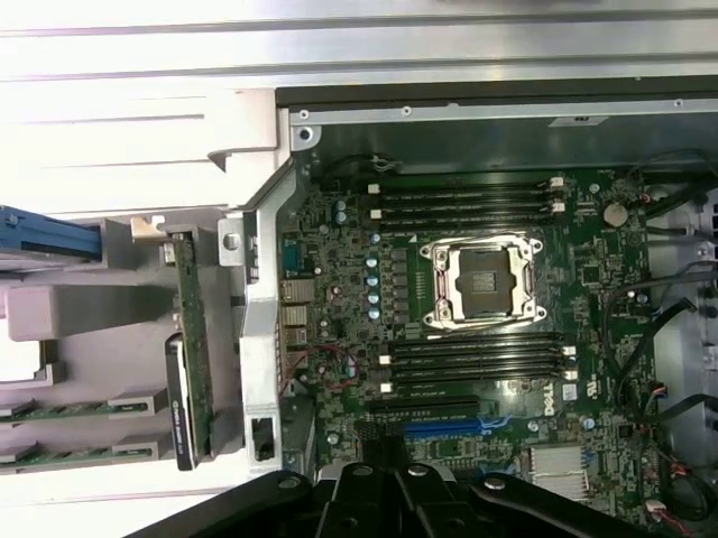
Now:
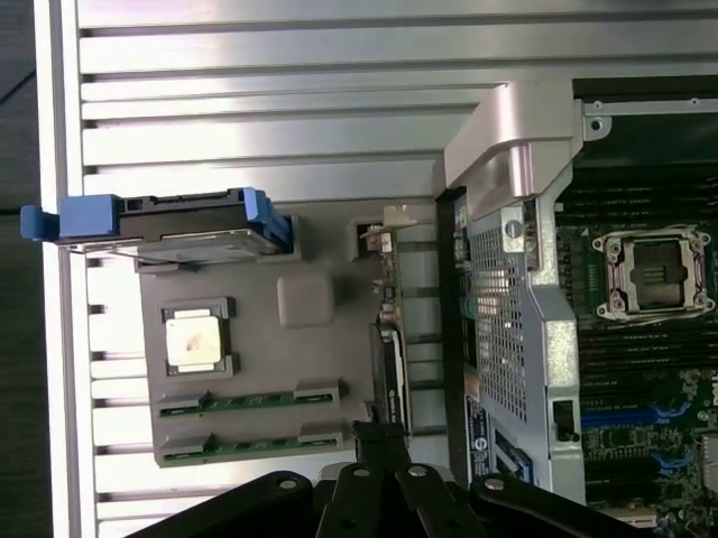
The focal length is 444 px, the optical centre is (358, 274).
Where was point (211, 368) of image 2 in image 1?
[31, 377]
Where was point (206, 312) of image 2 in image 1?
hidden
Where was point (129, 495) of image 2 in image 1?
out of view
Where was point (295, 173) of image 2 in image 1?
[126, 180]
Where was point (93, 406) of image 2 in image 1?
out of view
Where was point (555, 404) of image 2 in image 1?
[254, 421]
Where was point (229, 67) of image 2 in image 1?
[61, 73]
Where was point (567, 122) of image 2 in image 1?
[269, 132]
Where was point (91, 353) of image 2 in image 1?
out of view
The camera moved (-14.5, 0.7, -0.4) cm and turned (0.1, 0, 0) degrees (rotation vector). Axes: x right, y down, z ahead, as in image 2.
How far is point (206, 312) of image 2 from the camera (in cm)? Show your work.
Same point in image 1: hidden, so can't triangulate
Depth by eye ~ 35.5 cm
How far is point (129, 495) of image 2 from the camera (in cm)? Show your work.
Same point in image 1: out of view, so can't triangulate
Depth by eye ~ 37.4 cm
